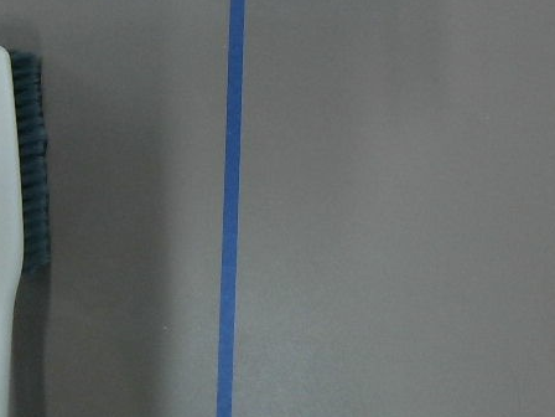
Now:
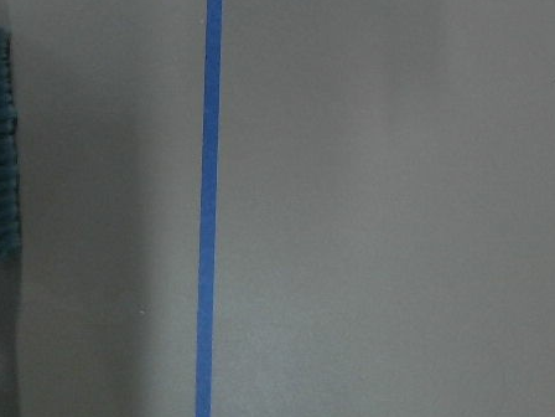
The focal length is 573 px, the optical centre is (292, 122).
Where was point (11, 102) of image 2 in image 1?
[42, 124]
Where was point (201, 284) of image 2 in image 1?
[222, 301]
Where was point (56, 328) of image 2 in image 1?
[83, 342]
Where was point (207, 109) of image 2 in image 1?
[229, 131]
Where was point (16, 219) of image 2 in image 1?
[46, 237]
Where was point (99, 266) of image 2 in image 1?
[125, 282]
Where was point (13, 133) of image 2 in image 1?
[43, 154]
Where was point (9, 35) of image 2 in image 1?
[40, 60]
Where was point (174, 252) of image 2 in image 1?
[196, 269]
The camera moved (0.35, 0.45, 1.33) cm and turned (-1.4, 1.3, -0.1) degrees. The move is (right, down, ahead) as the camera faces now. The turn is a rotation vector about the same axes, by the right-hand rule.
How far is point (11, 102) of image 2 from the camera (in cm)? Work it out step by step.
Match in image 1: (42, 124)
Lens distortion: small
Corrected for the turn = (42, 124) rotated by (1.4, -1.3, 0.1) degrees = (26, 109)
Parallax in x = 26 - 11 = 15 px
Pixels from centre = 26 - 292 = -266 px
Depth = (focal length * move right - pixels from centre * move ahead) / parallax = (573 * 0.35 - (-266) * 1.33) / 15 = (200.55 - (-353.78)) / 15 = 554.33 / 15 = 37.0 cm
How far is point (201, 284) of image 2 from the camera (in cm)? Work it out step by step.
Match in image 1: (222, 301)
Lens distortion: small
Corrected for the turn = (222, 301) rotated by (1.4, -1.3, 0.1) degrees = (209, 286)
Parallax in x = 209 - 201 = 8 px, too small to triangulate
Depth ~ 37.0 cm
